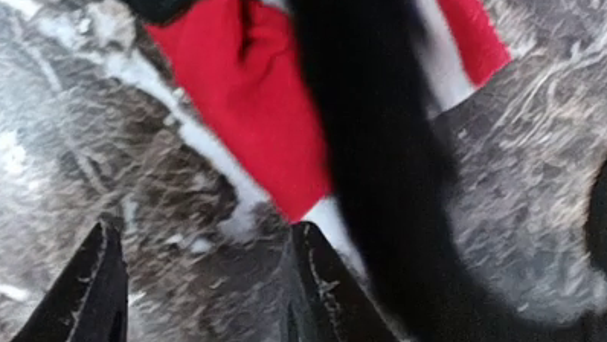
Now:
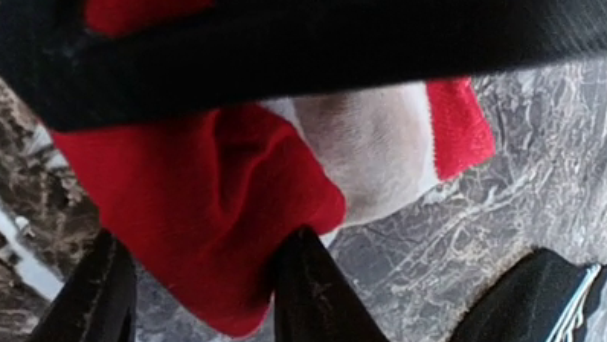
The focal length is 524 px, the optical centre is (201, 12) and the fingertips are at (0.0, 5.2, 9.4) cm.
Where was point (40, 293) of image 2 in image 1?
[199, 153]
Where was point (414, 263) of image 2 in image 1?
[514, 118]
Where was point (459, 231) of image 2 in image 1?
[553, 87]
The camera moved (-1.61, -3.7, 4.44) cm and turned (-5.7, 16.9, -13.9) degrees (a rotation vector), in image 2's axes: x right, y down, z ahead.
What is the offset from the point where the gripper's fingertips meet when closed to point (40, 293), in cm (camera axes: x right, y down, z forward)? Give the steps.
Match in image 1: (199, 153)
Lens distortion: too large to triangulate
Depth by eye ≈ 8.9 cm
Right of the camera ≈ -3.2 cm
Down from the camera ≈ 5.5 cm
From the fingertips = (right, down, depth) - fingertips = (-3.2, 5.5, 8.9) - (0.0, 5.2, 9.4) = (-3.2, 0.3, -0.5) cm
Between the fingers? maybe
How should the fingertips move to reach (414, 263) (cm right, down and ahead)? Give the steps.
Match in image 1: (514, 118)
Lens distortion: large, but it mostly cancels out here
With the camera's turn undone = (514, 118) rotated by (5.7, -16.9, 13.9) degrees = (306, 102)
Disparity in y = 102 - 263 = -161 px
Pixels from centre = 102 - 12 = 90 px
Depth = (focal length * move down - pixels from centre * move ahead) / disparity = (524 * (-3.7) - 90 * 4.44) / (-161) = (-1938.8 - 399.6) / (-161) = -2338.4 / (-161) = 14.5 cm
Right of the camera ≈ 6.8 cm
Down from the camera ≈ 8.0 cm
From the fingertips = (right, down, depth) - fingertips = (6.8, 8.0, 14.5) - (0.0, 5.2, 9.4) = (6.8, 2.8, 5.1) cm
Between the fingers? no
